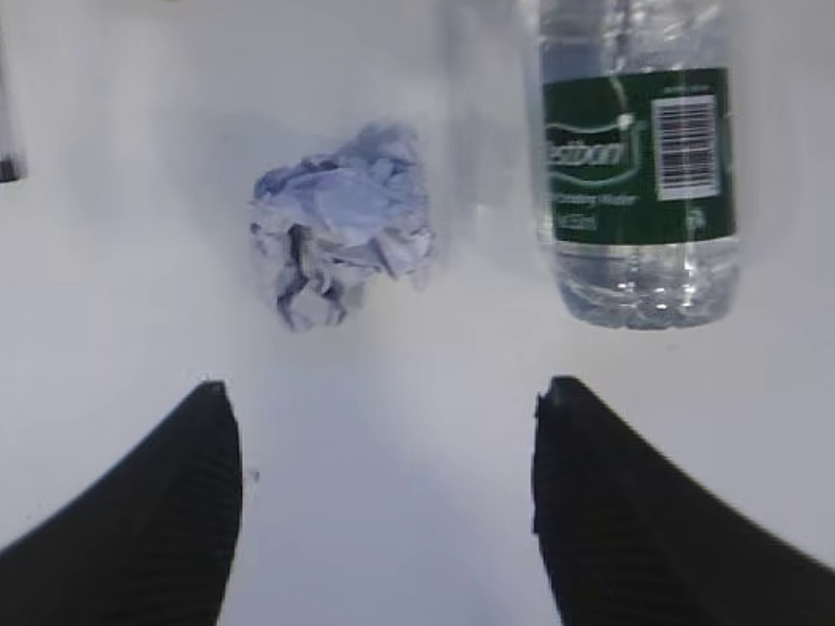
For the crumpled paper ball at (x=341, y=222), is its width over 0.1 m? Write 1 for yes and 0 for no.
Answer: 0
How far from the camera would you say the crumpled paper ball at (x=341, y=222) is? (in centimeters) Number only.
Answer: 23.7
